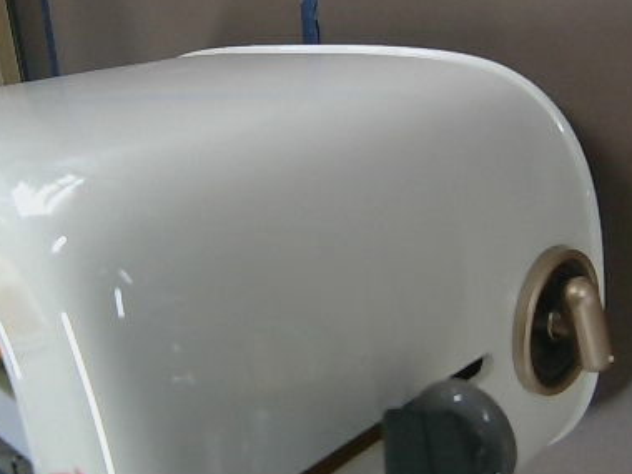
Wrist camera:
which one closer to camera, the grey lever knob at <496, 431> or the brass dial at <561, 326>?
The grey lever knob.

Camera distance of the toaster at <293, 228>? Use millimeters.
157 millimeters.

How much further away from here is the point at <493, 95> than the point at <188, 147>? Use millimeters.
49 millimeters.

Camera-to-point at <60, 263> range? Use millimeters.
140 millimeters.

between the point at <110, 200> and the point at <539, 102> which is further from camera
The point at <539, 102>.

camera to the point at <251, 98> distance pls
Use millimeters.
192 millimeters.

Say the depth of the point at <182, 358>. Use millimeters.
141 millimeters.

